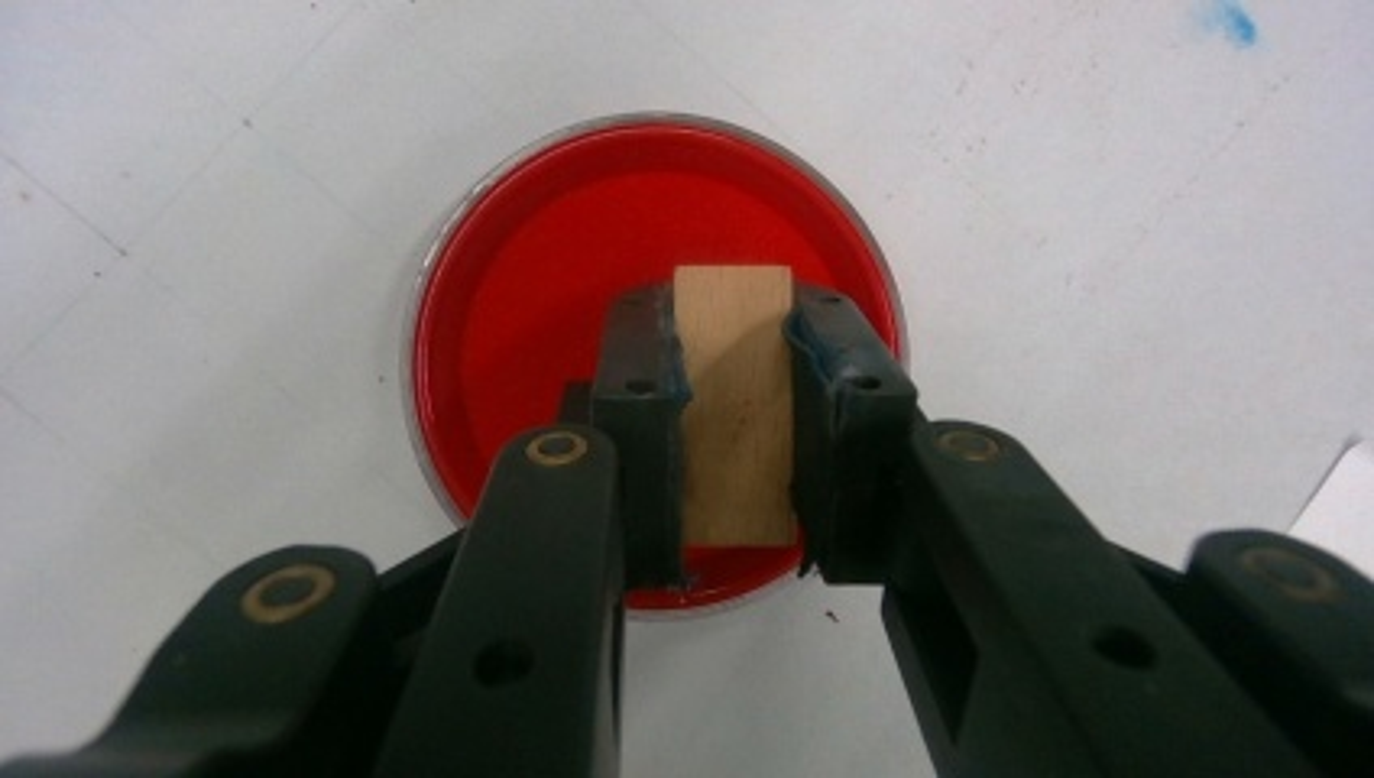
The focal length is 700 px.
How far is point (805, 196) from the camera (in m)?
0.110
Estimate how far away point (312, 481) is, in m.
0.119
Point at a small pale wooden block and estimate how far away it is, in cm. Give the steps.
Pixel: (730, 299)
Edges: (733, 266), (737, 542)
Span in the image = √((737 − 733)² + (542 − 266)²) = 276 px
True span ≈ 3.8 cm
Distance = focal length × true span / span in the image = 700 × 3.8 / 276 = 9.6 cm
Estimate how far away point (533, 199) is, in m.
0.108
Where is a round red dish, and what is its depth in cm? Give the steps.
Pixel: (643, 196)
Edges: (410, 366), (840, 200)
Span in the image = √((840 − 410)² + (366 − 200)²) = 461 px
True span ≈ 7.1 cm
Distance = focal length × true span / span in the image = 700 × 7.1 / 461 = 10.8 cm
